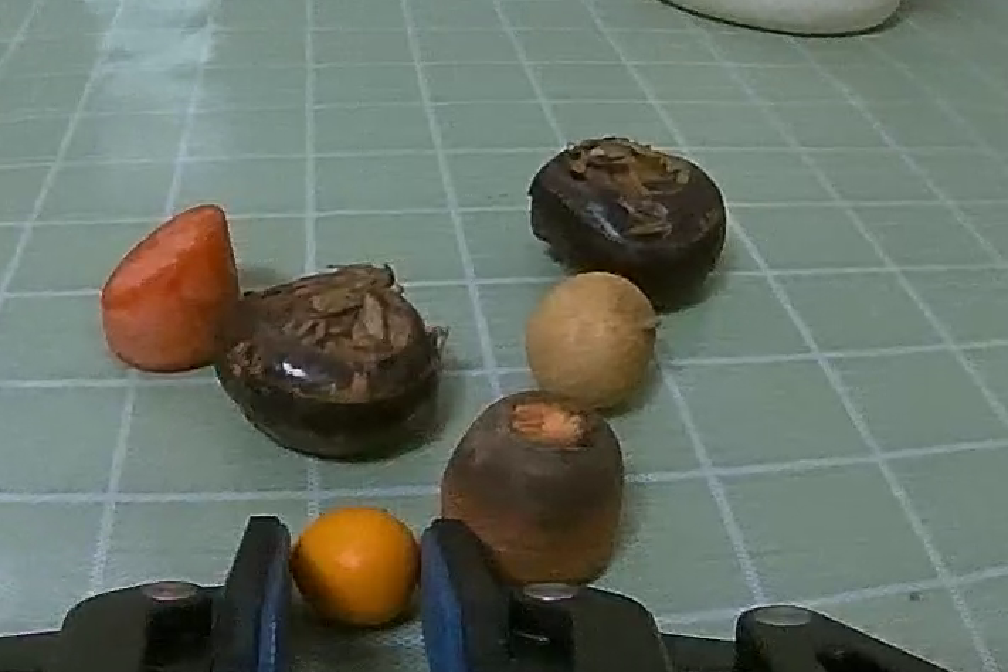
**To give the brown carrot-like stub more sideways clearance from the orange carrot chunk, which way should the brown carrot-like stub be slid in the image, right or left?
A. right
B. left**
A.

**In a mirror-image copy of the picture, is the orange carrot chunk farther right than the small orange fruit seen at (355, 567)?
A. yes
B. no**
A.

**Which of the small orange fruit seen at (355, 567) or the brown carrot-like stub would come nearer the other if slid leftward in the camera's view?
A. the small orange fruit
B. the brown carrot-like stub**
B.

**Scanning this photo from bottom to top, which of the brown carrot-like stub or the orange carrot chunk do you reach last?
A. the brown carrot-like stub
B. the orange carrot chunk**
B.

